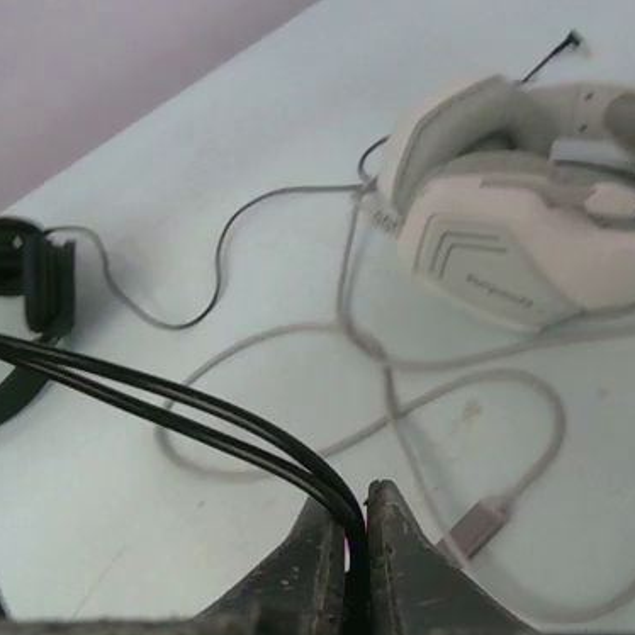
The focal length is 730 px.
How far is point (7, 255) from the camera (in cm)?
53.5
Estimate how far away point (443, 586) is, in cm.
8.9
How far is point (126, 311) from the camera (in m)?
0.541
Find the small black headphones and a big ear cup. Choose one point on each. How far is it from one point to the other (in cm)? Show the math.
Small black headphones: at (14, 262), depth ≈ 54.2 cm
Big ear cup: at (484, 116), depth ≈ 41.9 cm
Difference in the image plane ≈ 33.5 cm
Depth difference = 54.2 - 41.9 = 12.3 cm
Straight-line distance = sqrt(difference in the image plane^2 + depth difference^2) = sqrt(33.5^2 + 12.3^2) = 35.7 cm
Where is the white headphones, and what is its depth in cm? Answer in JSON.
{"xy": [523, 240], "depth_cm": 36.8}
